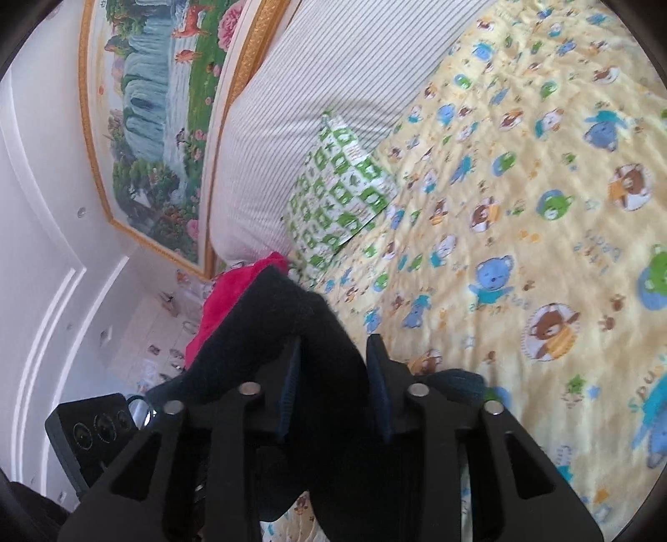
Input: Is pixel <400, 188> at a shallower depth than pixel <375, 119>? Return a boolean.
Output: true
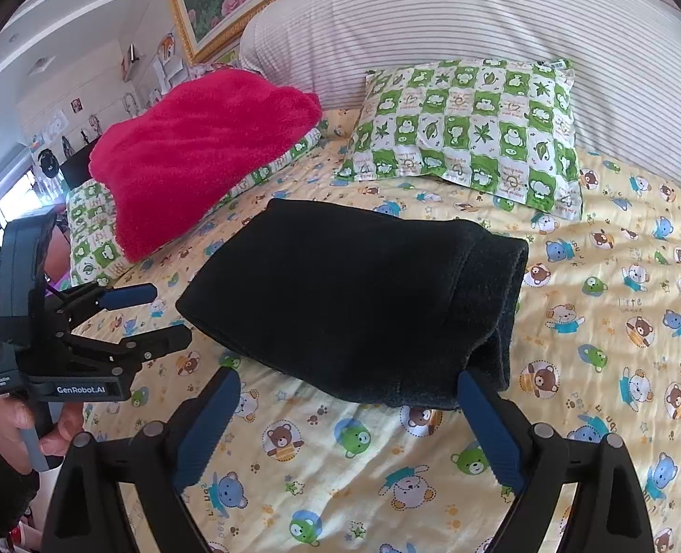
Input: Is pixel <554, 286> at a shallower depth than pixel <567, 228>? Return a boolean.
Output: true
